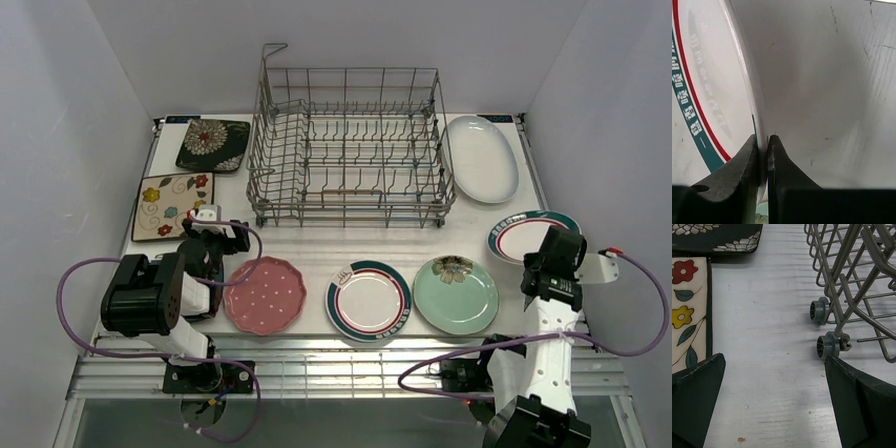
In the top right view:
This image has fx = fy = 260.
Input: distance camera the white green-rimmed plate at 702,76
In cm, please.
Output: 22.5 centimeters
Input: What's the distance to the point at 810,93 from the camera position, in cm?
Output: 23.7 centimeters
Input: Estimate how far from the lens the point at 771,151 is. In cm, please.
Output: 11.4 centimeters
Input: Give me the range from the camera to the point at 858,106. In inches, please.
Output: 8.6 inches
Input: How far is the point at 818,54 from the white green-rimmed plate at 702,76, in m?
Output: 0.103 meters
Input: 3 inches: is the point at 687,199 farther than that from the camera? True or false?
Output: false
